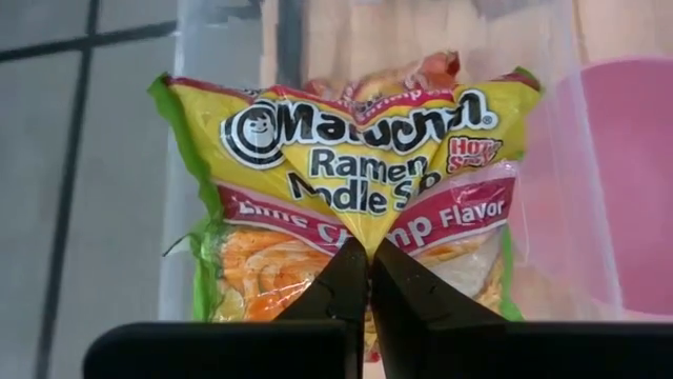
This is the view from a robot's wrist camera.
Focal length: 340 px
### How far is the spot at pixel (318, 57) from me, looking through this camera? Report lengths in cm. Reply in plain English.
The spot at pixel (318, 57) is at a depth of 33.2 cm.

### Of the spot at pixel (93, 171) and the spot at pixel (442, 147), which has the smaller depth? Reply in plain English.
Checking the spot at pixel (93, 171) against the spot at pixel (442, 147), the one with less depth is the spot at pixel (442, 147).

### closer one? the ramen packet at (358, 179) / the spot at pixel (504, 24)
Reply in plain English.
Comparing how far the ramen packet at (358, 179) and the spot at pixel (504, 24) are from the camera, the nearer is the ramen packet at (358, 179).

